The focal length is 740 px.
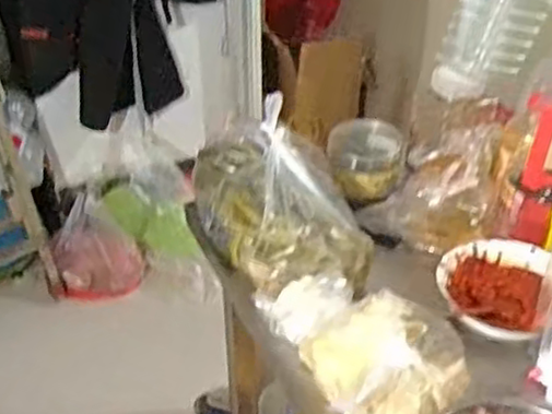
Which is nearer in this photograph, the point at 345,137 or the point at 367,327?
the point at 367,327

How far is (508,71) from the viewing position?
1.07 m

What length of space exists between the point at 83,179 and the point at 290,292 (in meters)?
1.42

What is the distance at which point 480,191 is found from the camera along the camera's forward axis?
0.99 meters

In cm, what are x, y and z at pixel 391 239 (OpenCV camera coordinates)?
(15.2, 4.6, 102.1)

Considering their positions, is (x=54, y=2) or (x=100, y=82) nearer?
(x=54, y=2)

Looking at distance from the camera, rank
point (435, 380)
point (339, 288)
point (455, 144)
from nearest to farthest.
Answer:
1. point (435, 380)
2. point (339, 288)
3. point (455, 144)

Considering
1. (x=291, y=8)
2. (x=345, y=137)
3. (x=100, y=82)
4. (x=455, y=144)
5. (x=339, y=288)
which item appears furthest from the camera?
(x=291, y=8)

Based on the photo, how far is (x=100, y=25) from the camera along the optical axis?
191.8 cm

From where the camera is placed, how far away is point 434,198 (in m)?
0.99

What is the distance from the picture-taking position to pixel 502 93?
3.553ft

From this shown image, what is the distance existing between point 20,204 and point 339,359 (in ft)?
4.65

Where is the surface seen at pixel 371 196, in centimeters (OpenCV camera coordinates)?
(12.6, -1.3, 104.1)

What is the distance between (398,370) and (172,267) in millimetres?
1450

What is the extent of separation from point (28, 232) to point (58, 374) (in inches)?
15.75

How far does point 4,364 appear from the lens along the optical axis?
1.93 meters

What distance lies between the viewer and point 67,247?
6.926 ft

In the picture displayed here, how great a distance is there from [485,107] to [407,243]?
0.734ft

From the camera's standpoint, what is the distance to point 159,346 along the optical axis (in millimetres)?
2138

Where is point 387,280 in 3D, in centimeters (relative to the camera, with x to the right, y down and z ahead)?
(15.0, 10.3, 104.1)

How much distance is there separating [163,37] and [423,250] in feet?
4.14

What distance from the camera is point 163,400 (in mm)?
2132

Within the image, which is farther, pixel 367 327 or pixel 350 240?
pixel 350 240
